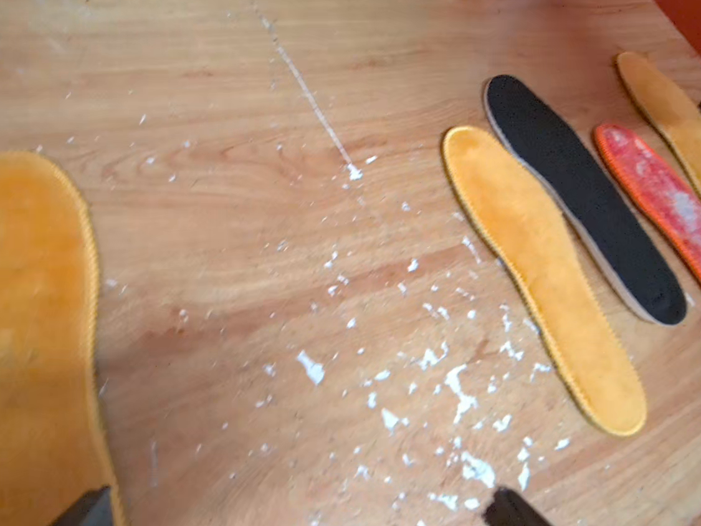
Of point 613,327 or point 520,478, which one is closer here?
point 520,478

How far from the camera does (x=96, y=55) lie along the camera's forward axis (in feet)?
0.884

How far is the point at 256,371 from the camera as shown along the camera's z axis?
223 millimetres

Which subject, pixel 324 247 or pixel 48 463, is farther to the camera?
pixel 324 247

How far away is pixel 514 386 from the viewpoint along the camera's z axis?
0.923ft

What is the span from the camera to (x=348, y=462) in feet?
0.724

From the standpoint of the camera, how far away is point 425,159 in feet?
1.116

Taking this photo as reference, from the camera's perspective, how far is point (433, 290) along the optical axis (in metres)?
0.288

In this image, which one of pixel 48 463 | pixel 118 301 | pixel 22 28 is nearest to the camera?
pixel 48 463

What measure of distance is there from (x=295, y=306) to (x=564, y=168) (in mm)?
275

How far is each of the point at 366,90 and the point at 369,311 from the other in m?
0.181

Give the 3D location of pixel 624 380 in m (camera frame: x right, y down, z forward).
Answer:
(0.184, 0.076, 0.315)

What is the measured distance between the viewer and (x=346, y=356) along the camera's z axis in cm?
24.4

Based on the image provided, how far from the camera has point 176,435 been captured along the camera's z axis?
0.197 meters

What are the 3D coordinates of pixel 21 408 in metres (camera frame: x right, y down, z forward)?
(-0.155, 0.064, 0.175)

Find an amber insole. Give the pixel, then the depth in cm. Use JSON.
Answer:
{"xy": [14, 329], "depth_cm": 18.6}

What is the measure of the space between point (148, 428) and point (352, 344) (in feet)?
0.388

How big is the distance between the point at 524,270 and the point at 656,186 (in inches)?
7.61
